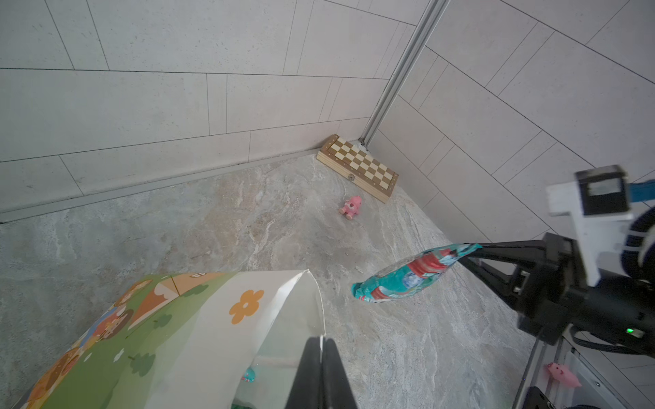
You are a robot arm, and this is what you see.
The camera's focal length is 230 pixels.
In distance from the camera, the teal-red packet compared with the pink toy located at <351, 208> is closer.
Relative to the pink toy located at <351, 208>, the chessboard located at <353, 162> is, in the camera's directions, 22 mm to the right, 132 mm up and 100 mm forward.
